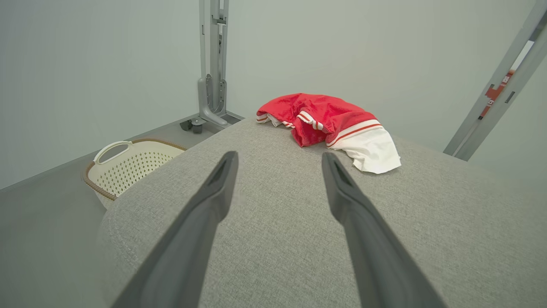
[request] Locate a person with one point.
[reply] I can't see the person here.
[request] Depth of the surface at [388, 196] from the viewer in centimeters?
[reply] 28.9 centimeters
[request] Where along the depth axis is the surface at [220, 267], counting from the camera in centimeters?
[reply] 20.4 centimeters
